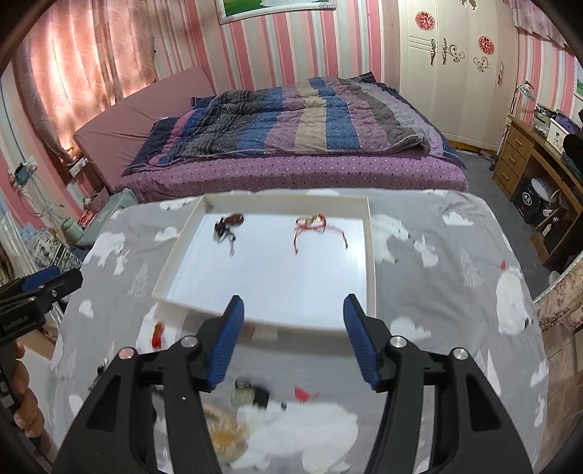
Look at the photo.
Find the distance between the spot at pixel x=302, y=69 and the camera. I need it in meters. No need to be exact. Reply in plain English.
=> The spot at pixel x=302, y=69 sits about 2.1 m away.
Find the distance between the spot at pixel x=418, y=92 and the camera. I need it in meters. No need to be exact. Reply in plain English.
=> The spot at pixel x=418, y=92 sits about 1.6 m away.
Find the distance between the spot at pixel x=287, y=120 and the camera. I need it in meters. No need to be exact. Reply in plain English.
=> The spot at pixel x=287, y=120 sits about 1.3 m away.
